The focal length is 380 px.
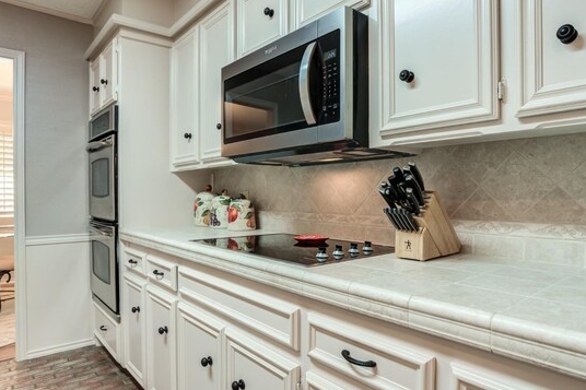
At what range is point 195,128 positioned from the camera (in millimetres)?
2285

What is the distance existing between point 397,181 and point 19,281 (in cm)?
273

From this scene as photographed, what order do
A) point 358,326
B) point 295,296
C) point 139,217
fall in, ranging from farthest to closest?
point 139,217, point 295,296, point 358,326

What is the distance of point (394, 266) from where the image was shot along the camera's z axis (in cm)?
113

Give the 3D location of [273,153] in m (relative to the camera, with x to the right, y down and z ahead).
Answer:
(-0.08, -0.18, 1.61)

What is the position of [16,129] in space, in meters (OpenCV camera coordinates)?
(-1.91, -0.46, 2.65)

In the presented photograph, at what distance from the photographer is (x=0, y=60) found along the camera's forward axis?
2646 millimetres

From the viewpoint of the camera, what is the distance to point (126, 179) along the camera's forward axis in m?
2.42

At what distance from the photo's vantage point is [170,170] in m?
2.61

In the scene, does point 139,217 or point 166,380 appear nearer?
point 166,380

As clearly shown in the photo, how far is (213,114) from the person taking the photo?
6.92 feet

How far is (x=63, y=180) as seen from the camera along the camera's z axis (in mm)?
2816

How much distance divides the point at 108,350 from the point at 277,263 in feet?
6.70

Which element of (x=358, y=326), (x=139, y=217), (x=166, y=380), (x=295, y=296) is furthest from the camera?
(x=139, y=217)

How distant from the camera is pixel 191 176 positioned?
106 inches

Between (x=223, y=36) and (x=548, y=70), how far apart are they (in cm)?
157

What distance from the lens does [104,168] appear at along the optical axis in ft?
8.30

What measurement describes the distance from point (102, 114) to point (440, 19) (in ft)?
7.34

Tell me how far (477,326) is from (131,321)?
204 centimetres

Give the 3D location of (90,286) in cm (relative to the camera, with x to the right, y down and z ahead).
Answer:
(-153, 69, 291)

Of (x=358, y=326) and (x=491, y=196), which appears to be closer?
(x=358, y=326)

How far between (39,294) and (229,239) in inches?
72.2

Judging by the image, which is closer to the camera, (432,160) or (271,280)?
(271,280)
